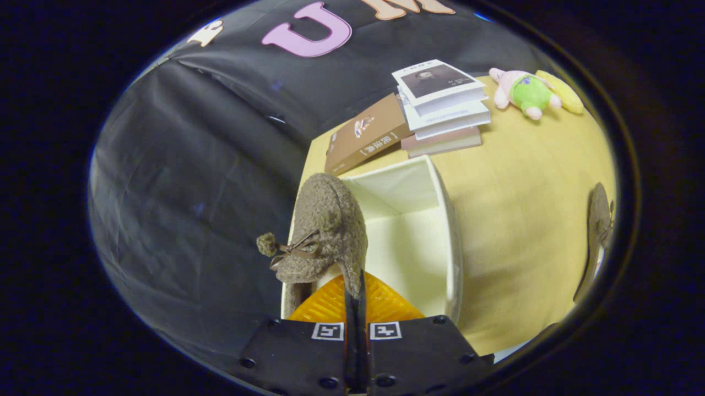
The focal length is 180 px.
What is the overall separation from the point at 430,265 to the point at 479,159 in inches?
9.69

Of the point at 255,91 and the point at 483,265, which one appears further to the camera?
the point at 255,91

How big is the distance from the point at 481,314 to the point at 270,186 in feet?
2.820

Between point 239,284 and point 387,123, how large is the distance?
0.769m

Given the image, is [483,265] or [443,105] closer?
[483,265]

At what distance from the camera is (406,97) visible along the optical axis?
0.320 metres

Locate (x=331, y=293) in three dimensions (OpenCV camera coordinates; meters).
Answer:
(-0.017, 0.070, 0.109)

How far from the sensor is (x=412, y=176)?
0.640 ft

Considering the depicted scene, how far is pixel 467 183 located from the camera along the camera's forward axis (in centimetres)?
28.8

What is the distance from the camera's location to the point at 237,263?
1.771 ft

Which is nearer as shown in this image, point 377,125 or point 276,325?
point 276,325

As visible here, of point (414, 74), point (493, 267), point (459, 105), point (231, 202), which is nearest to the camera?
point (493, 267)

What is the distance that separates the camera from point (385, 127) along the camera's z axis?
36.7 cm

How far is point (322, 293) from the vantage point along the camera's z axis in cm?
10.9

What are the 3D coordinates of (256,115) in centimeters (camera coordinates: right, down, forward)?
(-48.7, -49.8, 67.5)

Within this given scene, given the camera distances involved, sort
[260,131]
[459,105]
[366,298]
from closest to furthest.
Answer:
[366,298], [459,105], [260,131]

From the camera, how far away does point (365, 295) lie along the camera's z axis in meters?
0.107

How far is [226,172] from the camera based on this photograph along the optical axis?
1.902 feet

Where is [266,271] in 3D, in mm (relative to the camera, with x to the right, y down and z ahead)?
(-368, 314, 627)

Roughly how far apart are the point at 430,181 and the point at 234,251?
2.254ft

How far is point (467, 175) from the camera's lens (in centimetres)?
29.2

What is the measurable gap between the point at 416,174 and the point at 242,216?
2.203ft

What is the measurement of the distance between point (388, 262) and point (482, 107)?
15.09 inches
